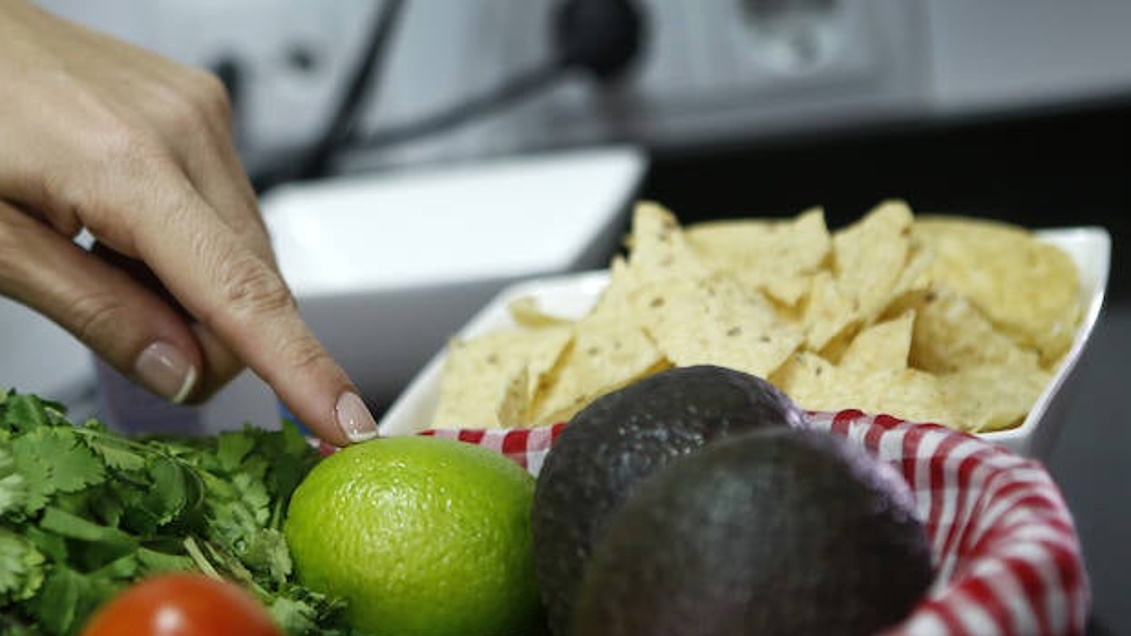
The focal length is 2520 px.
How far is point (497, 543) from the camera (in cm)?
60.3
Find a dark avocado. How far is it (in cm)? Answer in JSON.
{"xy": [740, 574], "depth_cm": 48.1}
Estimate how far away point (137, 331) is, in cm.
69.6
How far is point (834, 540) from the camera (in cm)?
48.3
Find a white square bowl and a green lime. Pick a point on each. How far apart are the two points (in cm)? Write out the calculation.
White square bowl: pixel (592, 287), depth ≈ 88.1 cm
Green lime: pixel (421, 540), depth ≈ 59.9 cm
Offset across the image ≈ 10.5 cm
Depth offset = 88.1 − 59.9 = 28.2 cm
Straight-line distance = √(offset across the image² + depth offset²) = √(10.5² + 28.2²) = 30.1 cm
